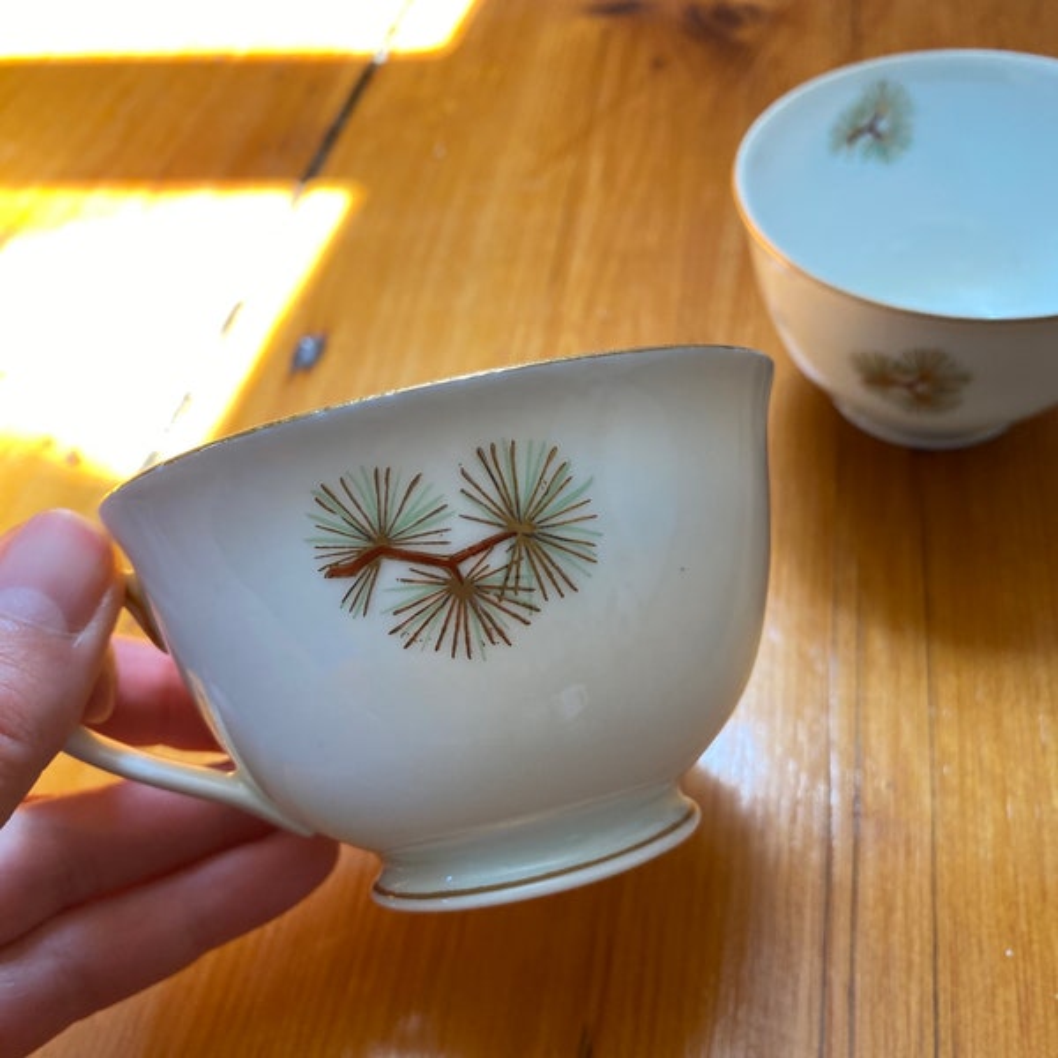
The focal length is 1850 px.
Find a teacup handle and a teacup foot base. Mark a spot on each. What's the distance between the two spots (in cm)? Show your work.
Teacup handle: at (171, 767), depth ≈ 27.9 cm
Teacup foot base: at (538, 854), depth ≈ 27.3 cm
Difference in the image plane ≈ 5.6 cm
Depth difference = 27.9 − 27.3 = 0.6 cm
Distance = √(difference in the image plane² + depth difference²) = √(5.6² + 0.6²) = 5.6 cm
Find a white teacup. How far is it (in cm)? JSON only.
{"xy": [466, 612], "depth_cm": 24.8}
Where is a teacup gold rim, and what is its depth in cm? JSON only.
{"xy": [434, 385], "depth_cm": 23.3}
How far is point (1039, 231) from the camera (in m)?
0.42
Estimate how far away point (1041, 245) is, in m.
0.42
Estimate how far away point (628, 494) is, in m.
0.25
